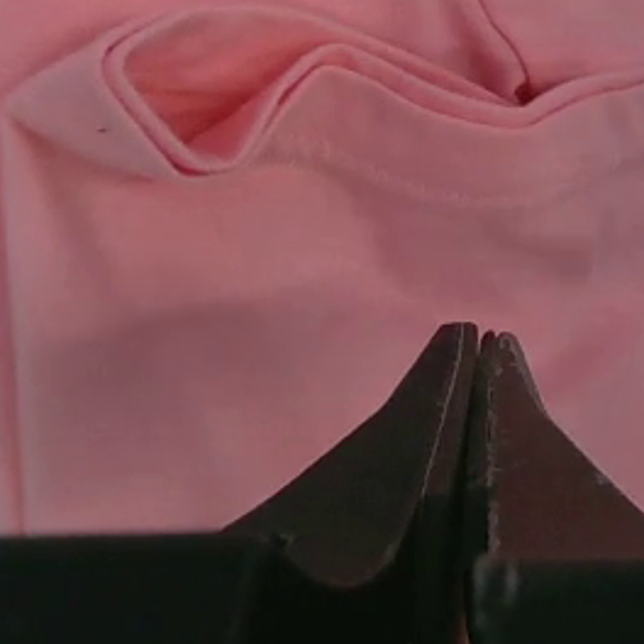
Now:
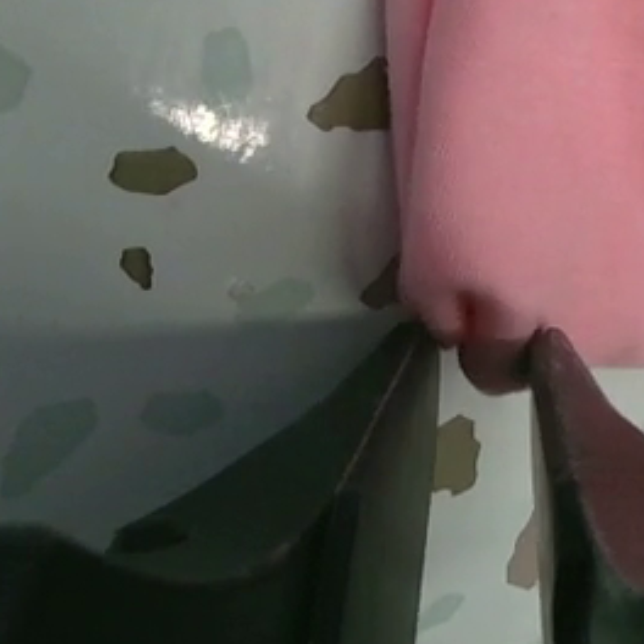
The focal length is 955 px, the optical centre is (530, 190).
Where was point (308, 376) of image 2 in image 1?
out of view
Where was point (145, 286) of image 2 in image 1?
out of view
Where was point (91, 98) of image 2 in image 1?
out of view
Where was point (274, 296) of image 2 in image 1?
out of view
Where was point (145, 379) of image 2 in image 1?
out of view
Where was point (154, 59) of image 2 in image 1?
out of view
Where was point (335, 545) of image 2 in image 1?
on the gripper
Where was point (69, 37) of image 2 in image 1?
out of view
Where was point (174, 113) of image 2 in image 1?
out of view
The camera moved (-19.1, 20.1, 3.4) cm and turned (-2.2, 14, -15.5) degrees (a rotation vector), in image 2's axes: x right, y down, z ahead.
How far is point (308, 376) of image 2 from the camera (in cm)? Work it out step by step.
Match in image 1: out of view, so can't triangulate
Estimated depth ≈ 14.0 cm
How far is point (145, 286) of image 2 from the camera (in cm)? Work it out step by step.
Match in image 1: out of view, so can't triangulate
Estimated depth ≈ 11.8 cm
